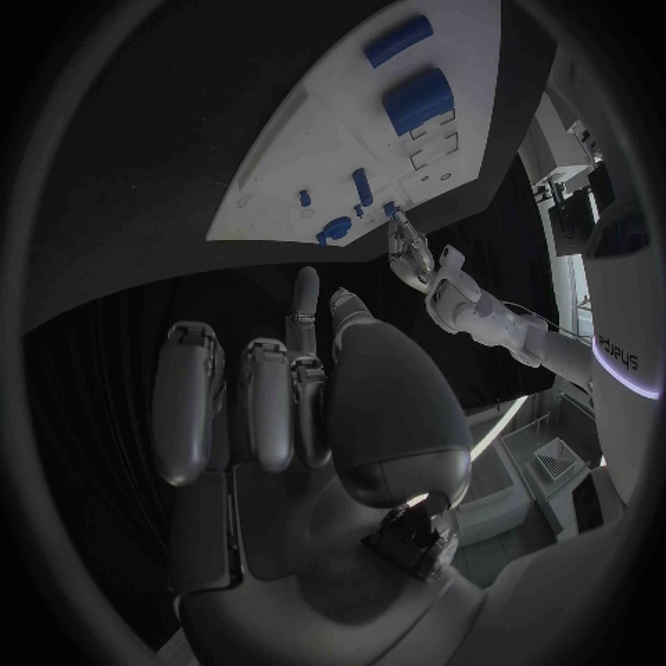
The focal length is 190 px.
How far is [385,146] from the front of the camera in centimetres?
17.6

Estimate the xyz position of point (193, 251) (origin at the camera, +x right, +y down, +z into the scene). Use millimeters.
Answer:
(-211, -100, 238)

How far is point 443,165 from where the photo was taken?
22.2 centimetres

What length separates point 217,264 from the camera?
31.0 cm

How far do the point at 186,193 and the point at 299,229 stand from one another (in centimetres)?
20.5

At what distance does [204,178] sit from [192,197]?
0.027 m

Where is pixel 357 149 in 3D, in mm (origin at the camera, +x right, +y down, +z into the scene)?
(30, -154, 160)

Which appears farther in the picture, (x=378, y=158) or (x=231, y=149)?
(x=378, y=158)

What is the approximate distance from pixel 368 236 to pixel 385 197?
0.220m

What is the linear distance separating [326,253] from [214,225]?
1.195 feet

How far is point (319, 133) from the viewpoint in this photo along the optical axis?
12.9cm

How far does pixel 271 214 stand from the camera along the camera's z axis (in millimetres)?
242

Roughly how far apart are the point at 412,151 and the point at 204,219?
26.6cm

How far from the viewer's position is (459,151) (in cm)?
19.1

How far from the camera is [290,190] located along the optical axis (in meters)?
0.191

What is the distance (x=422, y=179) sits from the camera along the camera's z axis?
255 mm

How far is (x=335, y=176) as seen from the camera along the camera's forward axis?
0.195m

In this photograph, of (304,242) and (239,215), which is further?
(304,242)

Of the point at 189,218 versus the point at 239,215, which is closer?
the point at 189,218

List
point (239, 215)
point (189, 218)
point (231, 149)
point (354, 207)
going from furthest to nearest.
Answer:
point (354, 207)
point (239, 215)
point (189, 218)
point (231, 149)

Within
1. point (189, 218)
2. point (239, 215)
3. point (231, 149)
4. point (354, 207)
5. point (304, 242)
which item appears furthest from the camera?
point (304, 242)

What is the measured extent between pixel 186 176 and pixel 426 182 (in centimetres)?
35.5

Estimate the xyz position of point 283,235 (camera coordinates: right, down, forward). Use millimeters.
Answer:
(-81, -141, 319)
